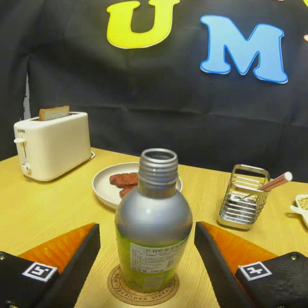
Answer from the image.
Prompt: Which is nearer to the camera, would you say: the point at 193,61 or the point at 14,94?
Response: The point at 193,61

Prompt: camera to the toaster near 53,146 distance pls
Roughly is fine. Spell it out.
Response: Forty centimetres

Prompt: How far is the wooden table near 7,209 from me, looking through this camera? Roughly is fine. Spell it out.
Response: Twenty-nine centimetres

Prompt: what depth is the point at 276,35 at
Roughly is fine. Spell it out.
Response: Thirty-nine centimetres

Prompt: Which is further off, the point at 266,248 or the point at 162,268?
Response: The point at 266,248

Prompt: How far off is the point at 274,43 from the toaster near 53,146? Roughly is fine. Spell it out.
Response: Seventy-four centimetres

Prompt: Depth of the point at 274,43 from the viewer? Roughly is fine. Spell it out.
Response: Forty-one centimetres

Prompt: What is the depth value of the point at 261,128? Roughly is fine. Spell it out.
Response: Fifty-two centimetres

